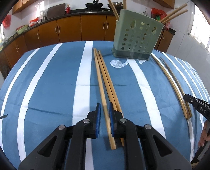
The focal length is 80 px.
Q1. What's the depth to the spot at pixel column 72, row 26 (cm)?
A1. About 91.3 centimetres.

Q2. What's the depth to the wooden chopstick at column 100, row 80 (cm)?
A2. About 15.9 centimetres.

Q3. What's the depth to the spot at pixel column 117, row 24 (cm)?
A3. About 17.0 centimetres.

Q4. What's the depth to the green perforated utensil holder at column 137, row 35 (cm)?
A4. About 17.3 centimetres.

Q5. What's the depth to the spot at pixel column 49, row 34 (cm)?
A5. About 89.1 centimetres.

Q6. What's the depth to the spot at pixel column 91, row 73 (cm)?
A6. About 17.6 centimetres.

